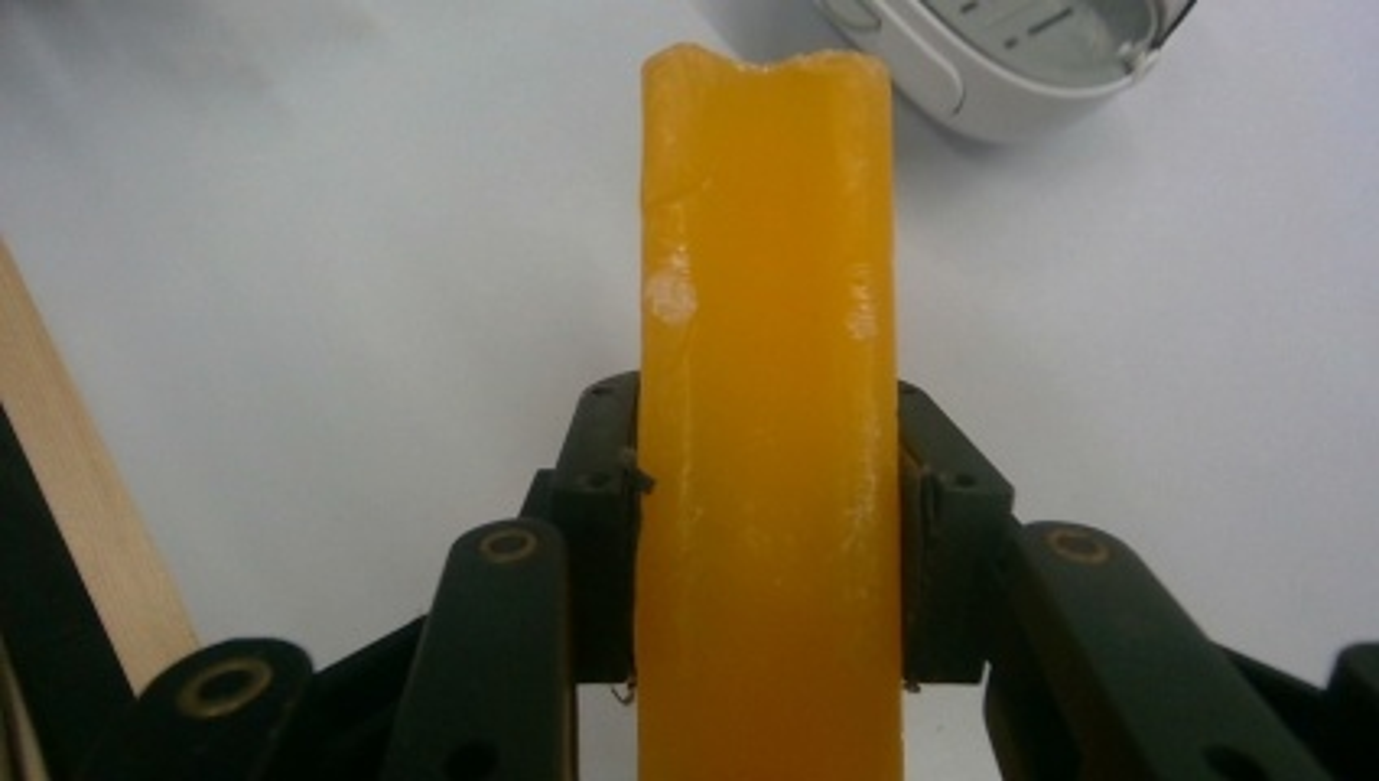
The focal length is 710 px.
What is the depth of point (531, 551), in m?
0.069
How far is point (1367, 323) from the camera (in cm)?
22.1
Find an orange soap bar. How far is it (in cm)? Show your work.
Location: (769, 551)
Endpoints: (639, 413), (896, 413)
Size in pixels = 896 − 639 = 257 px
True size ≈ 3.0 cm
Depth = focal length × true size ÷ size in pixels = 710 × 3.0 ÷ 257 = 8.3 cm
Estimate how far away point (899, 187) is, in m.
0.230
